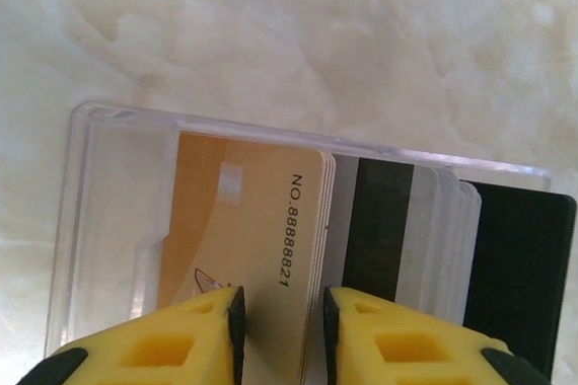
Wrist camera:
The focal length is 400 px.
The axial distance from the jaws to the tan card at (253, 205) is 1.2cm.
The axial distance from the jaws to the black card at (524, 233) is 1.5cm.
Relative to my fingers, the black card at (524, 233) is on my right.
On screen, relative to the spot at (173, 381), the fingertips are higher.
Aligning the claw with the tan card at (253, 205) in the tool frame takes 0.8cm left and 2.1cm up.
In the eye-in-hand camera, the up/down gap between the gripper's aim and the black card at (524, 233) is 1.0cm up.
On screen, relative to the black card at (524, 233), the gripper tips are lower.
